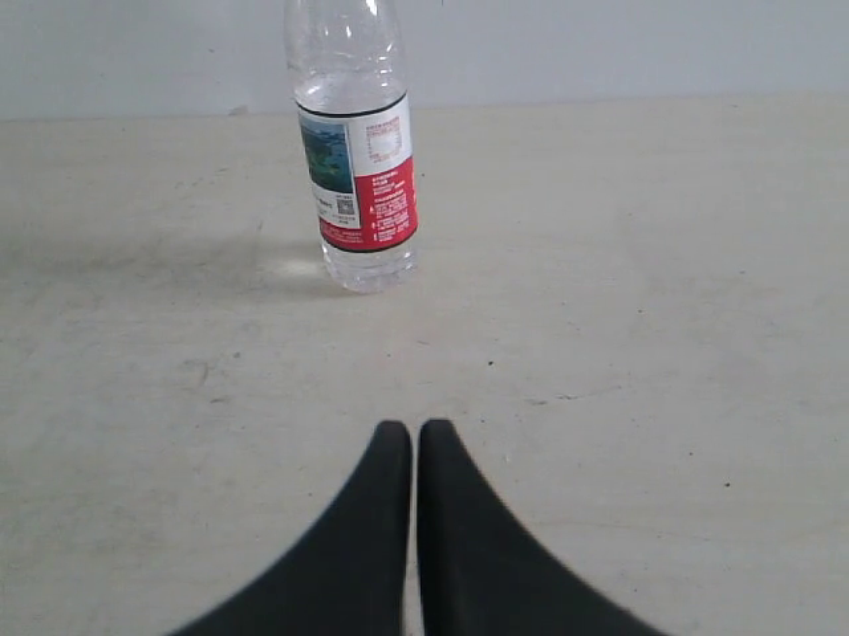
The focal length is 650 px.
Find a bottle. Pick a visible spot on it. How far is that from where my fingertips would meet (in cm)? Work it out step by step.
Where the fingertips would meet: pixel (419, 464), depth: about 12.0 cm
Bottle: pixel (342, 43), depth: about 33.7 cm
Forward = object depth - fingertip depth = 33.7 - 12.0 = 21.7 cm
Right of the fingertips: about -4.0 cm
Down from the fingertips: about -15.9 cm
Distance = sqrt(forward^2 + right^2 + down^2) = sqrt(21.7^2 + (-4.0)^2 + (-15.9)^2) = 27.2 cm
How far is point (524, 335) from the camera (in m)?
0.381
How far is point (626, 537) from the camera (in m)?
0.278
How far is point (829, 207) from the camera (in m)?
0.468
